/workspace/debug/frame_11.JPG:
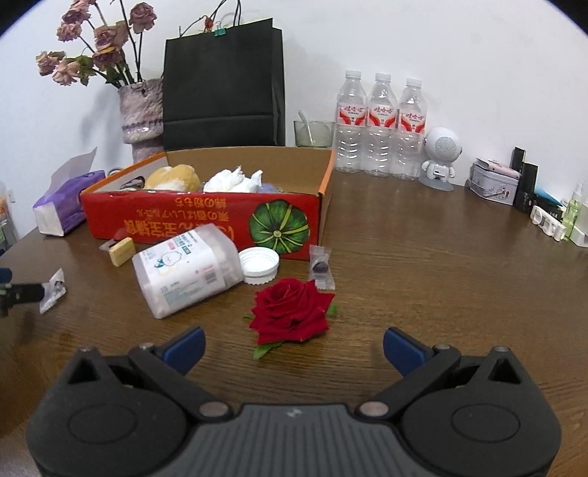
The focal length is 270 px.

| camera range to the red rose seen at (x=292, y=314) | 18 centimeters |
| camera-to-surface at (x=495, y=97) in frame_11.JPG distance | 41 centimeters |
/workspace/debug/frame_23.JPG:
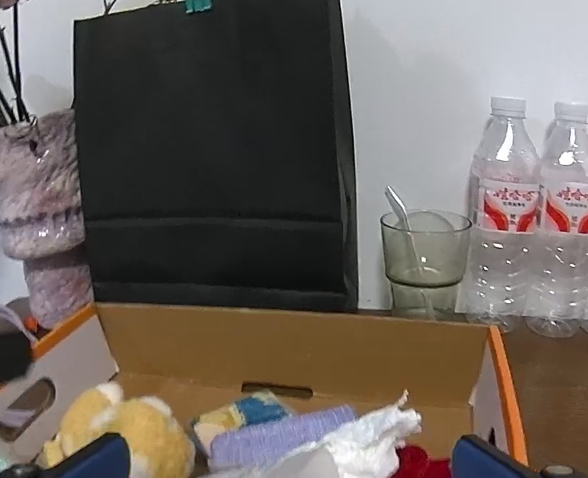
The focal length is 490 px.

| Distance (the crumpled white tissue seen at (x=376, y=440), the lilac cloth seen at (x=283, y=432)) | 8 centimeters |
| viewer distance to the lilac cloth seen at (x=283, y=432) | 30 centimeters |
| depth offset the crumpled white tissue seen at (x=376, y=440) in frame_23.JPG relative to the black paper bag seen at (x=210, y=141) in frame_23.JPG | -18 centimeters |
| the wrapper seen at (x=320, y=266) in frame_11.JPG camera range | 26 centimeters |
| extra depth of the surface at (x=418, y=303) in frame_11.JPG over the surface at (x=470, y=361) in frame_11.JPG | 15 centimeters |
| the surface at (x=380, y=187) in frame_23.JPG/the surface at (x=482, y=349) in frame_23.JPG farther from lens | The surface at (x=380, y=187) in frame_23.JPG |
